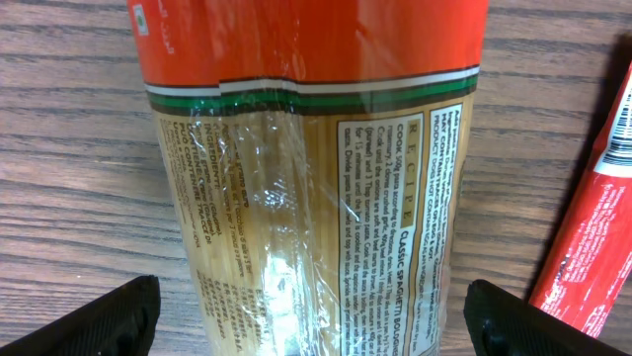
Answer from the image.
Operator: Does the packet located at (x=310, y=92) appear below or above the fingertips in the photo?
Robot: above
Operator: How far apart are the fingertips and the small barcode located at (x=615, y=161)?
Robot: 0.104 meters
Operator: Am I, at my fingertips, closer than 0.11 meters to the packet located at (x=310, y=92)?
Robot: yes
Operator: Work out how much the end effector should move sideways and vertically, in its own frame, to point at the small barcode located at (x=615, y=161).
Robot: right 0.096 meters and up 0.034 meters
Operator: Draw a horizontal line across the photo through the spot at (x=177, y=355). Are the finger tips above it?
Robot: yes
